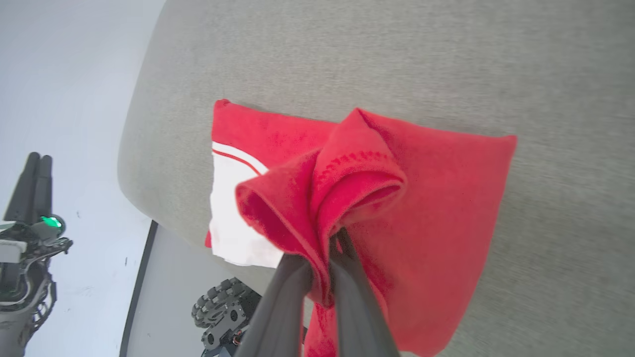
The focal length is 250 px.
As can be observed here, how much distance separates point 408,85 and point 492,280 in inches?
5.83

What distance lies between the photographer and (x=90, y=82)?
2.353 ft

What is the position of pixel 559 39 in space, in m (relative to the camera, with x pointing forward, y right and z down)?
(0.146, 0.154, -0.088)

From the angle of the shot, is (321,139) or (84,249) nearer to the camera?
(321,139)

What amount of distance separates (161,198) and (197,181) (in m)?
0.10

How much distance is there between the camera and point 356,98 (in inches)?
8.32

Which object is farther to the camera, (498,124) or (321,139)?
(321,139)

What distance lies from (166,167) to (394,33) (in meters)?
0.37

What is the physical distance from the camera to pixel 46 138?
25.52 inches

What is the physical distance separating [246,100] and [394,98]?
0.18 m

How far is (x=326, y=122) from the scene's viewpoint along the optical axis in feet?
0.70

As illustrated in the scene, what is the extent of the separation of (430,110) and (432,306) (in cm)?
13.4

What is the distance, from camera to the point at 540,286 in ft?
0.45

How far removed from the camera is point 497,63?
161 millimetres

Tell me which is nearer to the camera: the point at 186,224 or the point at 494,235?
the point at 494,235

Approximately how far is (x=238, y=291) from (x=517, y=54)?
0.57 meters

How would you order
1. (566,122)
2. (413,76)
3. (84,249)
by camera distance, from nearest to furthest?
1. (566,122)
2. (413,76)
3. (84,249)

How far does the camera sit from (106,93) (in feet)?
2.43

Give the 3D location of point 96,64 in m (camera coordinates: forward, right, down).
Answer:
(0.706, -0.662, -0.343)

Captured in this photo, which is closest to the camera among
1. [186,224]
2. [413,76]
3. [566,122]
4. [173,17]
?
[566,122]

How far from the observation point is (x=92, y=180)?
0.76 meters

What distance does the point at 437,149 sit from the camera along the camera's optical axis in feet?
0.50

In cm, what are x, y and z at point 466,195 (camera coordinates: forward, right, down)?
(14.8, 9.1, 1.0)
